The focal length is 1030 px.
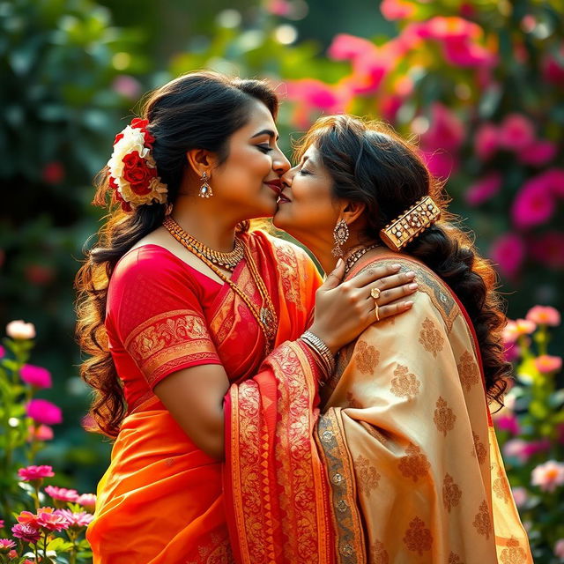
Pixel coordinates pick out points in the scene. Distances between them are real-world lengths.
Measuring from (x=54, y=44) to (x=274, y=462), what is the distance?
469 cm

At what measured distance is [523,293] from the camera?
6.45 m

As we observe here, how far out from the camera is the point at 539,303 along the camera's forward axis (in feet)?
21.0

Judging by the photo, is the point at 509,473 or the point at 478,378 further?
the point at 509,473

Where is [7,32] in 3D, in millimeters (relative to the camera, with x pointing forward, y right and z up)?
(6895, -1838, 1673)

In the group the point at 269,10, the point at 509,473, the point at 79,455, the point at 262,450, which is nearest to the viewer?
the point at 262,450

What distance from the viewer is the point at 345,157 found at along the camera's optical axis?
3.37 m

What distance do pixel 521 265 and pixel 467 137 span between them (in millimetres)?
888

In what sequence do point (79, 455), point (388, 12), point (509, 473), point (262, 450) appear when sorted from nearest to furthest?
point (262, 450), point (509, 473), point (79, 455), point (388, 12)

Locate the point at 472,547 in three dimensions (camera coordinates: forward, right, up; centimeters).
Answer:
(312, 58, -80)

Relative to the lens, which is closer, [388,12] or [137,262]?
[137,262]

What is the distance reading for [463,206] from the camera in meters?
6.60

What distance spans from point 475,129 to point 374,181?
3438 millimetres

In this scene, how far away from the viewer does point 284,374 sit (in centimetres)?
312

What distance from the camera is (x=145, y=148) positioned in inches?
136

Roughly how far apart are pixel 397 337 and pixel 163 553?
967 mm

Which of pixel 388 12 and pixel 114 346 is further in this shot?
pixel 388 12

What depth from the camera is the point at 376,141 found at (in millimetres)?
3385

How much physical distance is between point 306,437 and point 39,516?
2.96ft

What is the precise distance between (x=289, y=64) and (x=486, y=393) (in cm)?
472

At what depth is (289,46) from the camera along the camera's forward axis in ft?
40.2

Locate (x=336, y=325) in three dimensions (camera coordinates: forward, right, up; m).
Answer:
(3.21, 0.17, -0.14)

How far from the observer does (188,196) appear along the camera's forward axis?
3502 millimetres
